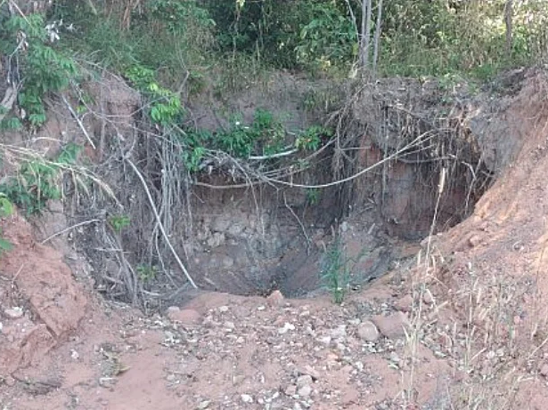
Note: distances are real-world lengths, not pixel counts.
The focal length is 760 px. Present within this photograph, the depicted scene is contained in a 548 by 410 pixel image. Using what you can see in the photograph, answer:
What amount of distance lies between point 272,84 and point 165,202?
1.56 m

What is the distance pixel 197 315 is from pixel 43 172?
1.19 metres

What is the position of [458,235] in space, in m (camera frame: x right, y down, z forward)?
(1.17, 0.19, 4.81)

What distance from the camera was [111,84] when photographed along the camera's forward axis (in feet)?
16.8

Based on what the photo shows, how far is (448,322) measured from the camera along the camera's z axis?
416cm

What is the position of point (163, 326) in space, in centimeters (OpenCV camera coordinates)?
(-63, 69, 429)

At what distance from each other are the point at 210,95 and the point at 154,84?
1043 mm

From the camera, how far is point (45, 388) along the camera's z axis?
3.66 meters

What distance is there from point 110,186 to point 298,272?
1.84 meters

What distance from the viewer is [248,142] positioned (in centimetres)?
600

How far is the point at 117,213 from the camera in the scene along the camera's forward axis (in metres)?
5.06

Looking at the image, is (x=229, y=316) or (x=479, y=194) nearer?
(x=229, y=316)

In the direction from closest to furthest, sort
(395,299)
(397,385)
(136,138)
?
(397,385) < (395,299) < (136,138)

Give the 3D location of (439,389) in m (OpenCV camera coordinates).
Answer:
(0.80, 0.89, 3.64)

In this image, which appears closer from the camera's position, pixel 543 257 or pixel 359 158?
pixel 543 257

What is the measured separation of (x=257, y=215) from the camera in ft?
21.2

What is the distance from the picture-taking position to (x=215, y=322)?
4.27 meters

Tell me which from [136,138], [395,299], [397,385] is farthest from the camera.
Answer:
[136,138]

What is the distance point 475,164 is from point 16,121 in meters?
3.26

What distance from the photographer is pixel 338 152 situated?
6099 mm

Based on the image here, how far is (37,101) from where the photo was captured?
4512mm

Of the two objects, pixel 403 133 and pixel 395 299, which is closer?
pixel 395 299

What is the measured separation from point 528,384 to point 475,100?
2.59 m
